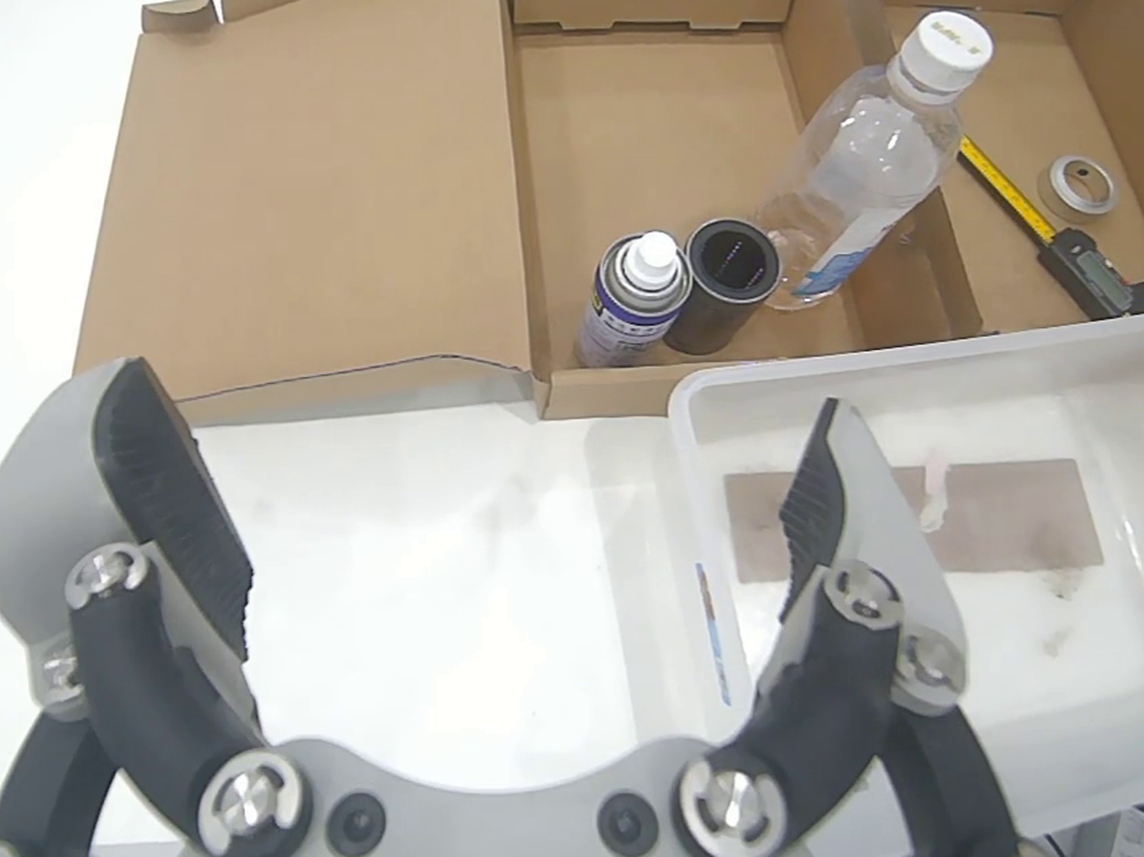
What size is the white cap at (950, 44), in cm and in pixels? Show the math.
Physical size ~ 3.3 cm
Opposite edges: (917, 84), (972, 19)
Size in pixels = sqrt((972 - 917)**2 + (84 - 19)**2) = 85 px
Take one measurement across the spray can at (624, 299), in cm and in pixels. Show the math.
Physical size ~ 4.0 cm
Opposite edges: (592, 290), (677, 314)
Size in pixels = sqrt((677 - 592)**2 + (314 - 290)**2) = 88 px
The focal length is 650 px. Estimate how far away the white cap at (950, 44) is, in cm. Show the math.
Depth = focal length * physical size / size in pixels = 650 * 3.3 / 85 = 25.2 cm
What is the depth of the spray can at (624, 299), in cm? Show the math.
Depth = focal length * physical size / size in pixels = 650 * 4.0 / 88 = 29.5 cm
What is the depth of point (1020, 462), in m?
0.365
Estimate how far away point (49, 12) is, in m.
0.482
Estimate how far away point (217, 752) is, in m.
0.068
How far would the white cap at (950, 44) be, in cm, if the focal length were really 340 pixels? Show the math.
Depth = focal length * physical size / size in pixels = 340 * 3.3 / 85 = 13.2 cm
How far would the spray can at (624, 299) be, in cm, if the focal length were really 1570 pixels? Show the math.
Depth = focal length * physical size / size in pixels = 1570 * 4.0 / 88 = 71.4 cm
